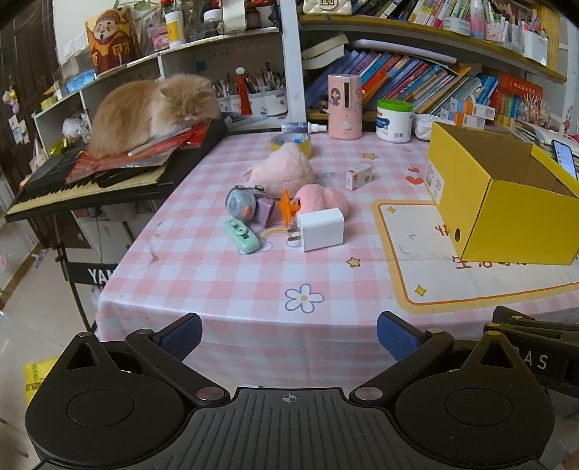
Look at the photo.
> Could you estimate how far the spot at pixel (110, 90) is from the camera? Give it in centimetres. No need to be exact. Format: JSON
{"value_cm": 79}
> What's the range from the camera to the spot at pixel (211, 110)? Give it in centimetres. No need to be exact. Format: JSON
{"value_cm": 59}
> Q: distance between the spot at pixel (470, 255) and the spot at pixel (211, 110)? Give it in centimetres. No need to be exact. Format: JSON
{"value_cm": 63}
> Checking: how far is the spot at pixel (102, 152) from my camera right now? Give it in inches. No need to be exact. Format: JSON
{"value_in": 22}
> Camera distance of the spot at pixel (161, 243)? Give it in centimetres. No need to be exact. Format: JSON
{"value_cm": 36}
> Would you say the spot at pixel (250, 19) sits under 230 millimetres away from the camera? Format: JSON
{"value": false}
